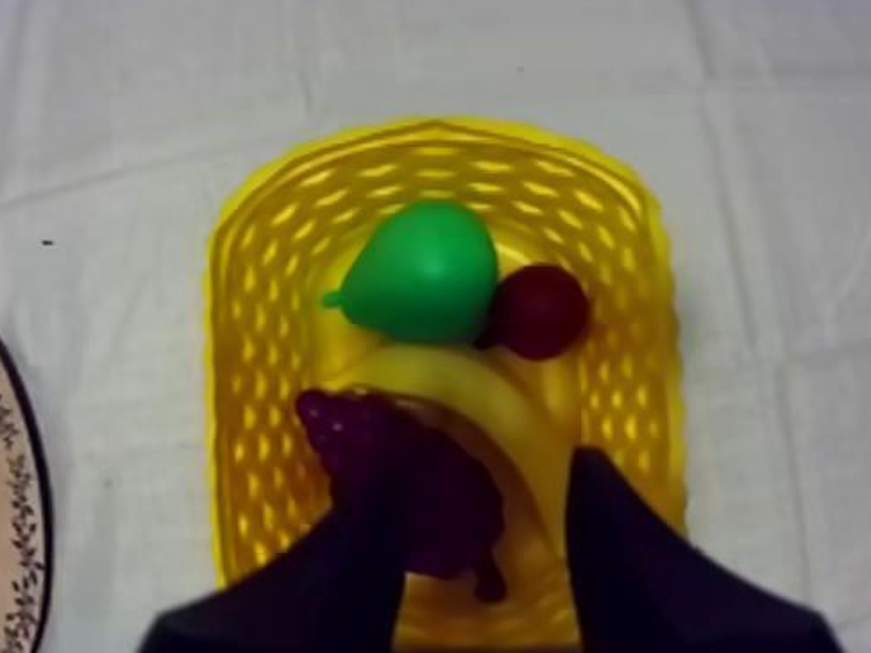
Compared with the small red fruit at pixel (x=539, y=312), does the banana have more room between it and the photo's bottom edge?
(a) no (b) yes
a
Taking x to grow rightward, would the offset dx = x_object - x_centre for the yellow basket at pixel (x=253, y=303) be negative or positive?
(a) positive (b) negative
b
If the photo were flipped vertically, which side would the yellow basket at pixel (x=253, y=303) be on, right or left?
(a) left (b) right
a
